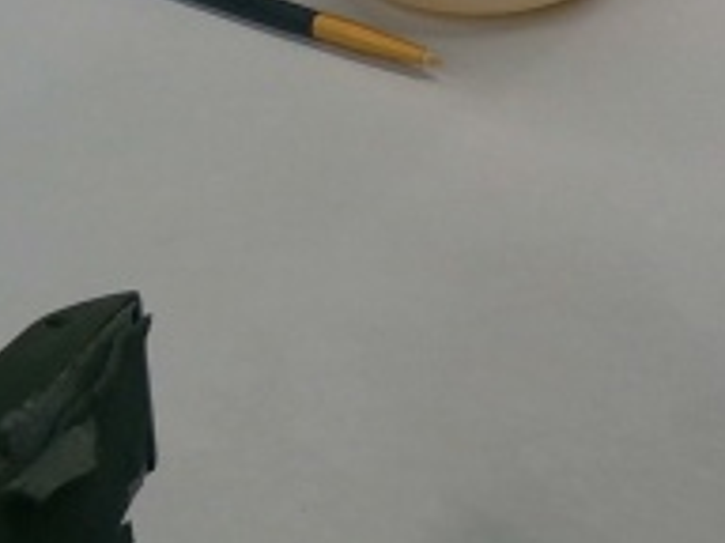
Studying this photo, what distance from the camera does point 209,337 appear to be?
6.98 inches

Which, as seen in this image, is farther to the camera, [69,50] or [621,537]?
[69,50]

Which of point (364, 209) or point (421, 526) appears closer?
point (421, 526)

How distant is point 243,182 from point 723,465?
12.7 cm

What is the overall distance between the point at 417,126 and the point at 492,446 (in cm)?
9.3

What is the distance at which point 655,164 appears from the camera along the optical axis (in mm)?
199

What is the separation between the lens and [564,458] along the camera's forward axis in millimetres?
152

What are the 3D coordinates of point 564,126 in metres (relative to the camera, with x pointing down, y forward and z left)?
(-0.037, 0.210, -0.052)

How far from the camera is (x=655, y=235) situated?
18.4cm

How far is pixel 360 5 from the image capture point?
251mm

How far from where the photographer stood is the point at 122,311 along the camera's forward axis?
9.1cm

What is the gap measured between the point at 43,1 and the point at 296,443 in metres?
0.183

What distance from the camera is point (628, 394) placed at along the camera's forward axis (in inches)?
6.28

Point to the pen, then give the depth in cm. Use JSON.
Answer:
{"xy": [247, 5], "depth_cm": 24.9}

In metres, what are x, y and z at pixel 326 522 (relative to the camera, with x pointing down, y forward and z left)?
(0.046, 0.148, 0.006)

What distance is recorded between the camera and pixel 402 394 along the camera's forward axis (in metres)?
0.164

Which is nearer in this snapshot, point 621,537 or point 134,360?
point 134,360

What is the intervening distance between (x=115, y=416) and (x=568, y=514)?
0.091 metres
